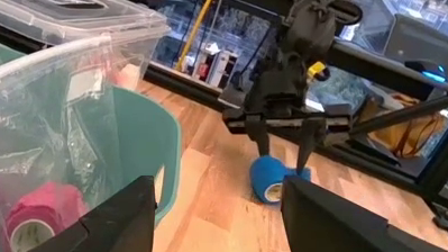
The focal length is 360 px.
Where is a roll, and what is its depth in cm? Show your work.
Location: (52, 208)
Endpoints: (6, 235), (79, 192)
Size in the image = √((79 - 6)² + (235 - 192)²) = 85 px
True size ≈ 5.6 cm
Depth = focal length × true size / size in the image = 360 × 5.6 / 85 = 23.7 cm
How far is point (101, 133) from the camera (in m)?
0.297
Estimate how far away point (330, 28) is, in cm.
48.1
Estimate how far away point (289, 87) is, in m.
0.498
